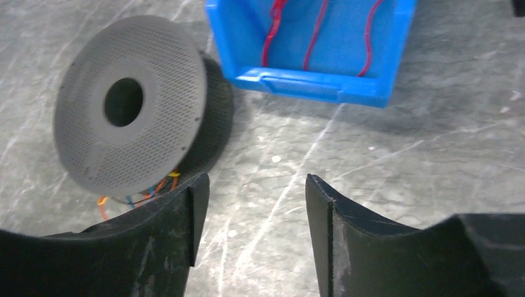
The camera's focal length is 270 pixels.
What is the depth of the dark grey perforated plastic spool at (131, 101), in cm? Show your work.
Real span: about 19.4 cm
Endpoints: (103, 194), (157, 16)
Apparent span = sqrt((157 - 103)^2 + (194 - 16)^2) = 186 px
Depth = focal length * real span / apparent span = 270 * 19.4 / 186 = 28.2 cm
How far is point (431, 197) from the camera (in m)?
0.244
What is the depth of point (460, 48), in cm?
25.6
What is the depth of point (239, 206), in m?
0.296
